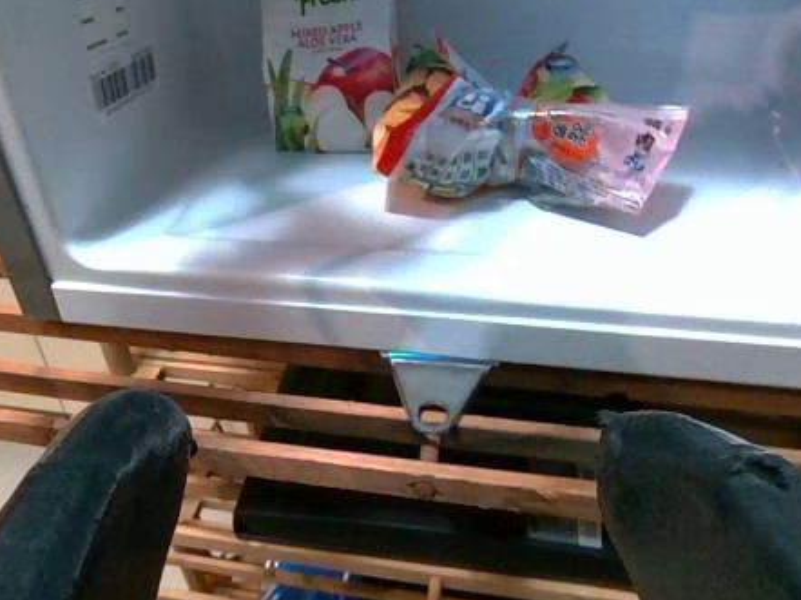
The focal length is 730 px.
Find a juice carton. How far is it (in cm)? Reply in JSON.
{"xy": [325, 37], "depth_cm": 38.9}
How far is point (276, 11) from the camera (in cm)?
39.1
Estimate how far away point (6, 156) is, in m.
0.319
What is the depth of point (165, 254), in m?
0.353
